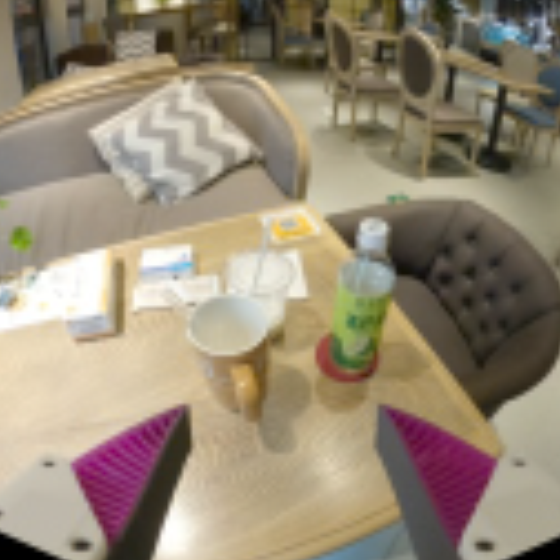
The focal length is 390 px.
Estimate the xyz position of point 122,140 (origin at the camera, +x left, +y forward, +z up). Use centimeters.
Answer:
(57.0, 125.2, 49.8)

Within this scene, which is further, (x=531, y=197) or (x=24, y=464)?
(x=531, y=197)

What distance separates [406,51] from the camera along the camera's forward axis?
2097 millimetres

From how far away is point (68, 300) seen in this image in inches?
21.26

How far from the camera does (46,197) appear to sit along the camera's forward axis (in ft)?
4.228

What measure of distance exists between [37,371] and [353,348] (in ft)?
1.527

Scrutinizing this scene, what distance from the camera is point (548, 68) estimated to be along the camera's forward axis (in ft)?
7.544

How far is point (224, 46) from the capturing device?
4698 millimetres

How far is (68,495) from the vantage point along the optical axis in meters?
0.078

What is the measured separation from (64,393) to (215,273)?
1.063 feet

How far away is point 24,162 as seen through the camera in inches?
51.31

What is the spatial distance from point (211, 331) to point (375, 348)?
207 millimetres

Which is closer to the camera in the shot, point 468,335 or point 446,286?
point 468,335

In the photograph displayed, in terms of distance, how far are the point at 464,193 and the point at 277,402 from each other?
2.377 m

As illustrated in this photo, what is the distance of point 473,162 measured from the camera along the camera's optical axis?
2.575 m

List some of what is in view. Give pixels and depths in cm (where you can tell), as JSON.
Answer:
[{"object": "pale cup", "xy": [233, 340], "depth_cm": 45.8}, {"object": "dark tufted armchair", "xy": [486, 286], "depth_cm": 84.9}, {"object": "clear plastic bottle", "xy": [362, 295]}]

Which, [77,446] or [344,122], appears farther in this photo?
[344,122]

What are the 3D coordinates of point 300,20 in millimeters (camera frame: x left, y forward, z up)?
(-302, 5175, 4128)
